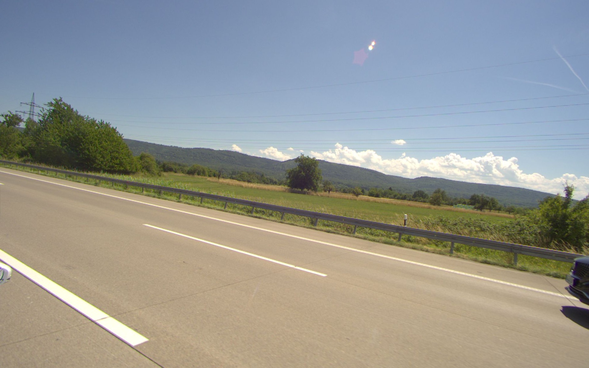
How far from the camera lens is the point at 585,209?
48.9 feet

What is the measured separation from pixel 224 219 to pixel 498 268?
10263mm

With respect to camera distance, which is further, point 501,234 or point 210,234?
point 501,234

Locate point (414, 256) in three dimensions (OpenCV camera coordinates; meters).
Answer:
(3.82, 2.00, 9.78)

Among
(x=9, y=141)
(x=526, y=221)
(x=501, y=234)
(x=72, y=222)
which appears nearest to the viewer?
(x=72, y=222)

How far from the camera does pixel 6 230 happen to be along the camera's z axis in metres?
6.06

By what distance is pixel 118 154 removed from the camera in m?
54.2

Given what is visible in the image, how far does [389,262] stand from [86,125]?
54.8m

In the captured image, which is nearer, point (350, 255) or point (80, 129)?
point (350, 255)

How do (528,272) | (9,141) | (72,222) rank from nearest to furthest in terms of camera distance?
1. (72,222)
2. (528,272)
3. (9,141)

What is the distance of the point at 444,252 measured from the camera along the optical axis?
11074 millimetres

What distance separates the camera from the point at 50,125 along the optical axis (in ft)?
156

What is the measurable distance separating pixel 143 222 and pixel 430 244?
1223cm

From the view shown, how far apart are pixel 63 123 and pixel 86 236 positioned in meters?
55.2

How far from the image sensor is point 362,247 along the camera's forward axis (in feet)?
33.7

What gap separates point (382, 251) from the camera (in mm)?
9832

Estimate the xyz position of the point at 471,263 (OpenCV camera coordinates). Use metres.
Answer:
(5.70, 2.24, 9.84)

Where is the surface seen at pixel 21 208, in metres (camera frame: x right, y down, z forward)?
(-8.05, 0.47, 8.87)

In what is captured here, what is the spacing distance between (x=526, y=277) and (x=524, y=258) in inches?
209

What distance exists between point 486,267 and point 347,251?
4.43 metres

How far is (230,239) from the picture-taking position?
8.27 m

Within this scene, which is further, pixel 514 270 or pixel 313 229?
pixel 313 229

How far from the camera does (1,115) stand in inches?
2573
